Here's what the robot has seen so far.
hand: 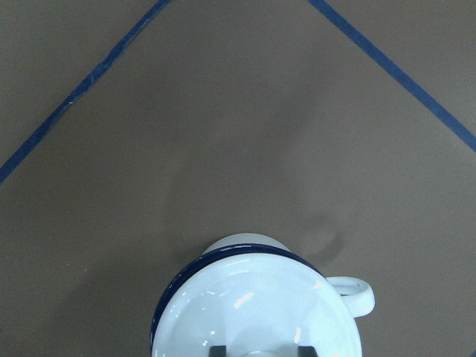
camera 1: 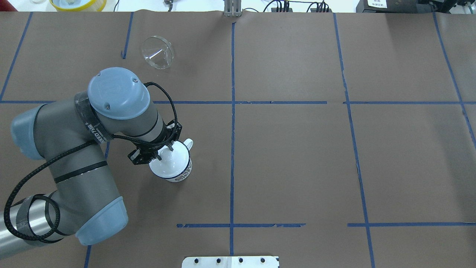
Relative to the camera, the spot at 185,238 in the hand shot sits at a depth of 286 mm.
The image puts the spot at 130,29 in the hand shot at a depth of 292 mm.
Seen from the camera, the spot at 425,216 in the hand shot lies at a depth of 284 mm.
